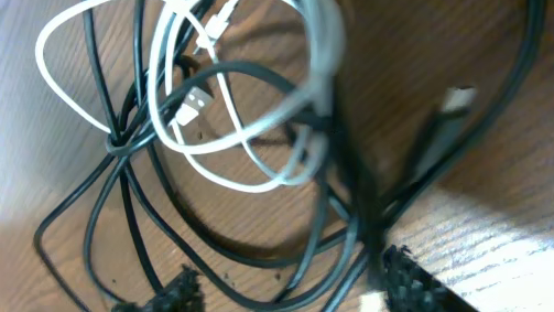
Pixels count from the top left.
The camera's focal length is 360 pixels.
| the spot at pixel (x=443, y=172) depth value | 0.126 m |
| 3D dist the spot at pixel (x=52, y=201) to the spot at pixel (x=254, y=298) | 0.245 m |
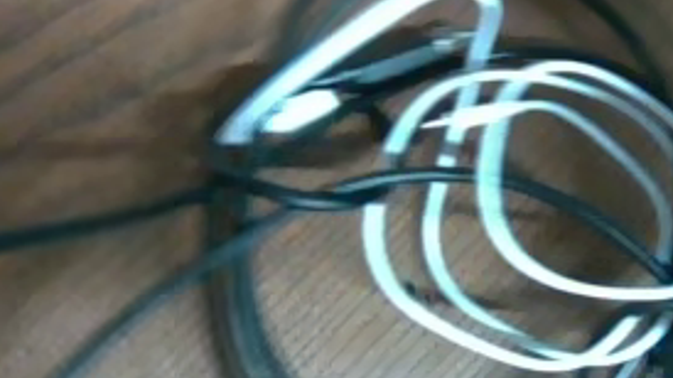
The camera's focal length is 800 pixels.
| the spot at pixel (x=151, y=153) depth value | 0.247 m |
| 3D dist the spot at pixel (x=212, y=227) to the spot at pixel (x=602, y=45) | 0.149 m |
